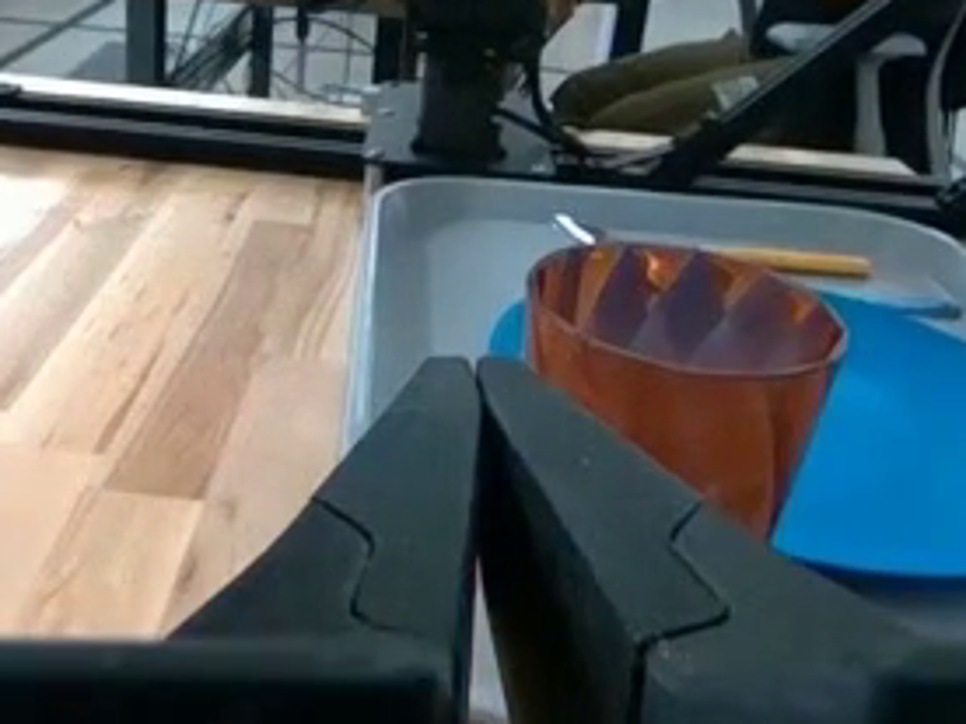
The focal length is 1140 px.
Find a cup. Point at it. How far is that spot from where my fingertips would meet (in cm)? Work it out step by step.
Where the fingertips would meet: pixel (484, 413), depth ≈ 11.0 cm
Cup: pixel (708, 309), depth ≈ 35.6 cm
Forward = object depth − fingertip depth = 35.6 − 11.0 = 24.6 cm
Right of the fingertips ≈ 9.3 cm
Down from the fingertips ≈ 1.1 cm
Distance = √(forward² + right² + down²) = √(24.6² + 9.3² + 1.1²) = 26.3 cm
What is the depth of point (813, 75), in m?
0.735
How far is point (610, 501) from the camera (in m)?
0.075
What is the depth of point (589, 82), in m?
2.288
